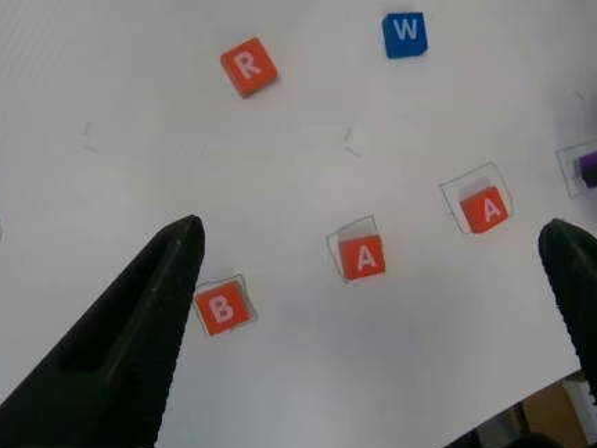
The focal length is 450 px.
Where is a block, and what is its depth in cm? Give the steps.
Pixel: (248, 64)
Opposite edges: (237, 45), (261, 87)
Apparent span = √((261 - 237)² + (87 - 45)²) = 48 px
True span ≈ 3.3 cm
Distance = focal length × true span / apparent span = 450 × 3.3 / 48 = 30.9 cm
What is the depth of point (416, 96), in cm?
36.7
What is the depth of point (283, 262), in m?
0.339
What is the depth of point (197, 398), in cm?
32.3
